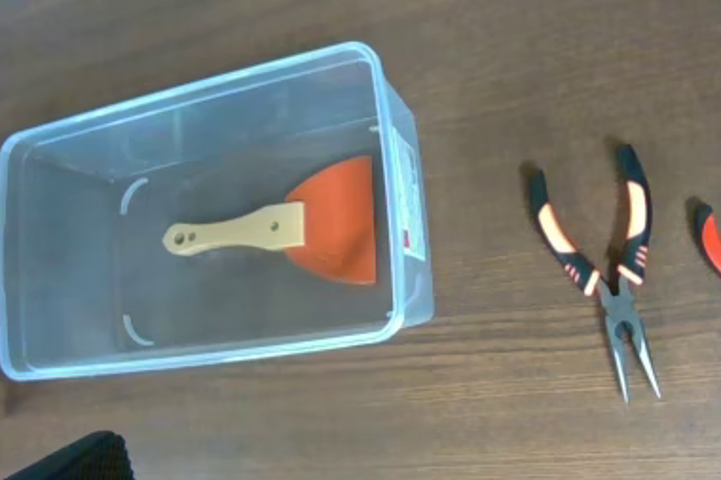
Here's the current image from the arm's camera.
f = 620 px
Q1. For an arm entering from the right edge of the camera's view, which of the tan handle at column 270, row 230 or the red-and-black handle at column 632, row 268 is first in line?
A1. the red-and-black handle

Q2. Seen from the camera, to align the gripper with the tan handle at column 270, row 230, should I move the gripper right or left?
A2. left

Q3. Which direction, left or right, would a camera pan that heads away from the red-and-black handle at column 632, row 268?
A3. left

